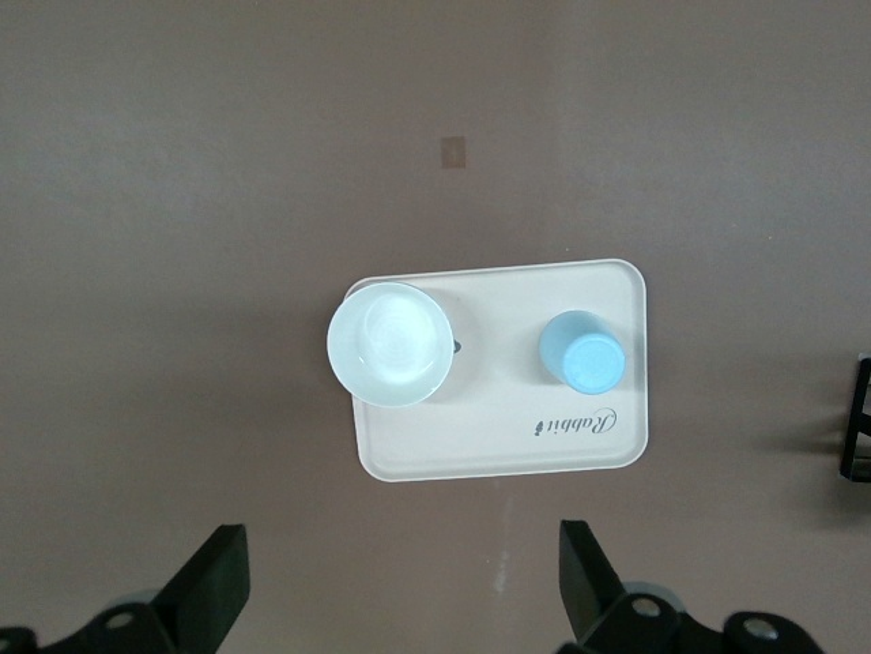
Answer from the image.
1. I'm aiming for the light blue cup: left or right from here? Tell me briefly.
Right, no doubt.
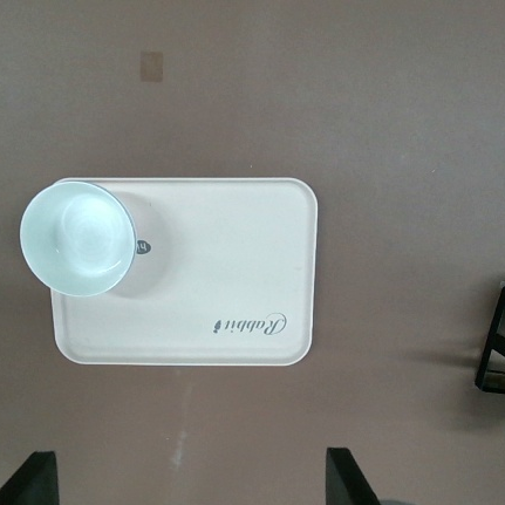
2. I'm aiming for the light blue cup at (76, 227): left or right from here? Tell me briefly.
Left, no doubt.
